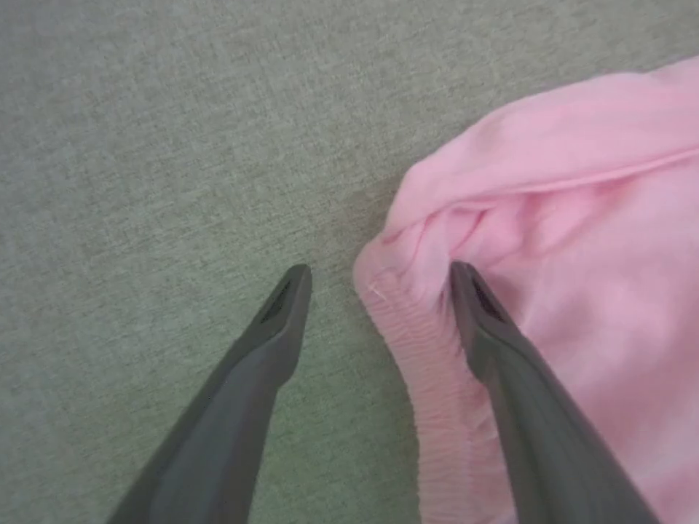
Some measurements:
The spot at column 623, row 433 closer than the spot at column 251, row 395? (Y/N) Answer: N.
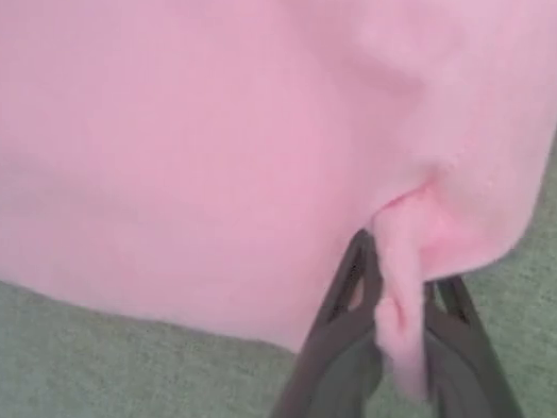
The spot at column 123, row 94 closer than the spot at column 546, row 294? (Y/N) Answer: N.
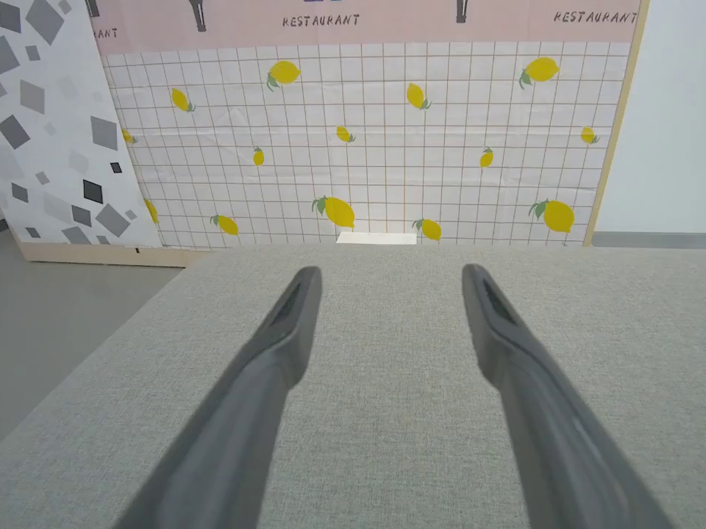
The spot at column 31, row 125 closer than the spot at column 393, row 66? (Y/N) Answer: N.
